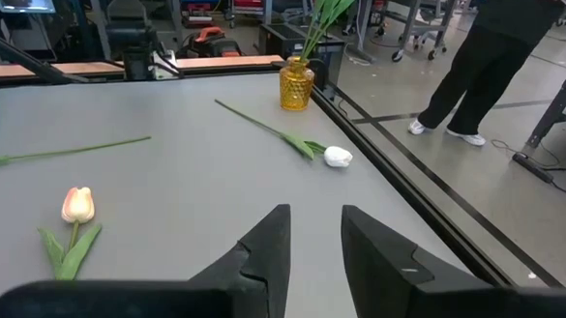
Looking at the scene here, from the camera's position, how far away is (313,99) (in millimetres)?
697

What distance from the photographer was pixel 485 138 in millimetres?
2346

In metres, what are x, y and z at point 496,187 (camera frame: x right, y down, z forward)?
(1.316, 0.178, 1.868)

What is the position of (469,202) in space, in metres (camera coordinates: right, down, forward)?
(1.069, 0.249, 1.743)

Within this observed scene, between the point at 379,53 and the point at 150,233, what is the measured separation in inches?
154.94

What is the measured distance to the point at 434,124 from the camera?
2.17 meters

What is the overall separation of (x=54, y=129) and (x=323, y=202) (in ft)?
1.54

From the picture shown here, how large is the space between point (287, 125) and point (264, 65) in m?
0.28

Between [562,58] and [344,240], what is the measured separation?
5931mm

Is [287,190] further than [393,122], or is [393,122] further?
[393,122]

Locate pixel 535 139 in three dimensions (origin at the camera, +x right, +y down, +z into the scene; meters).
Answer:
(1.886, -0.145, 2.258)

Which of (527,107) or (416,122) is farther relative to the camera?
(527,107)

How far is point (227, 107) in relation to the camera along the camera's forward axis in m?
0.64

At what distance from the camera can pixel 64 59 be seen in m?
2.43

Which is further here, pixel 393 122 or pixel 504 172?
pixel 393 122

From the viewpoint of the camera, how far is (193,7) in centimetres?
348.1

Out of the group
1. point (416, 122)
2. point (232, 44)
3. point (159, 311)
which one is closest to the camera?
point (159, 311)

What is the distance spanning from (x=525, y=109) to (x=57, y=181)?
3583 mm

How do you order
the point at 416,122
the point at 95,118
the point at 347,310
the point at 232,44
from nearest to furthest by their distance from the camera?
the point at 347,310 < the point at 95,118 < the point at 232,44 < the point at 416,122

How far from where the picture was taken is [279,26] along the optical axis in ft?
8.27

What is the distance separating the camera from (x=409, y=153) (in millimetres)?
2103

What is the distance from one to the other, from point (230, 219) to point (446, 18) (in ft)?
13.49

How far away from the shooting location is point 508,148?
7.404ft
